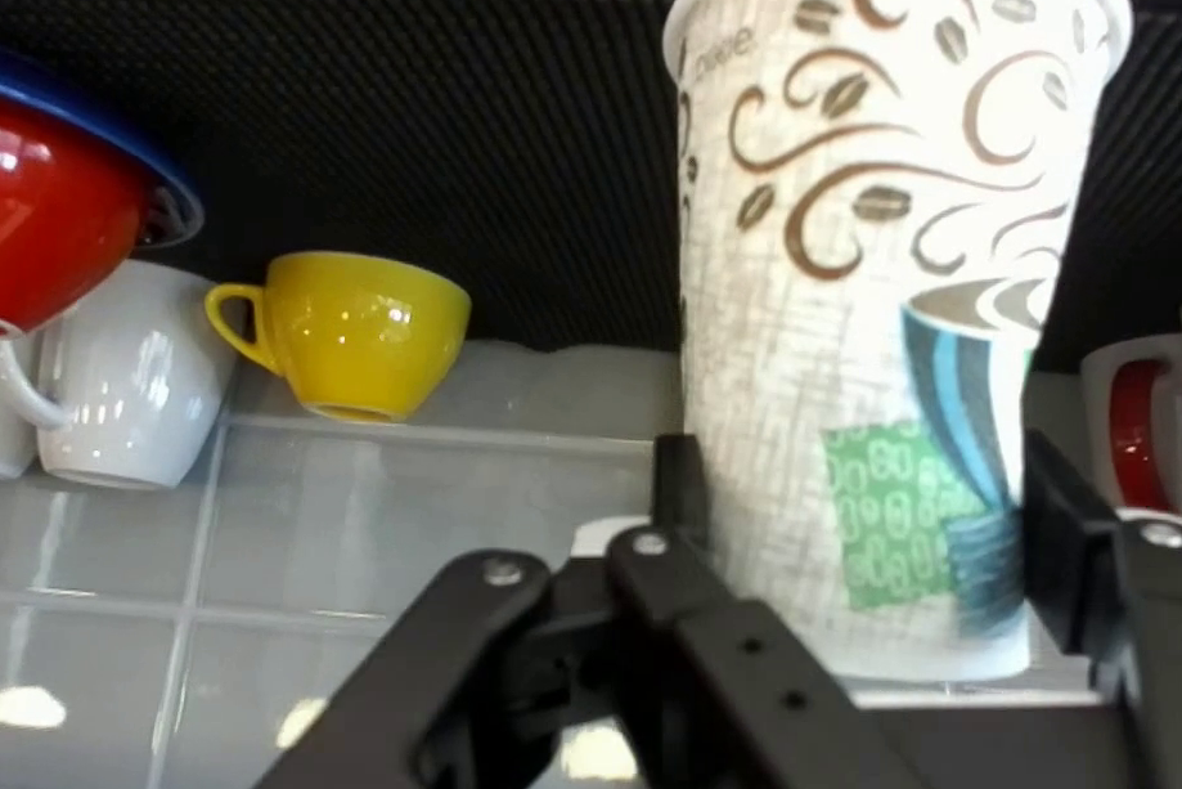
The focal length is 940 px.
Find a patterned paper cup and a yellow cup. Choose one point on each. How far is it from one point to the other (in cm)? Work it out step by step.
Patterned paper cup: at (894, 41), depth ≈ 13.8 cm
Yellow cup: at (362, 318), depth ≈ 42.3 cm
Gap in the image plane ≈ 17.5 cm
Depth gap = 42.3 - 13.8 = 28.5 cm
Total distance = √(gap in the image plane² + depth gap²) = √(17.5² + 28.5²) = 33.4 cm
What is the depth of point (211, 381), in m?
0.490
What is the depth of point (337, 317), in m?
0.422
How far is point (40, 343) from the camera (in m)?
0.455
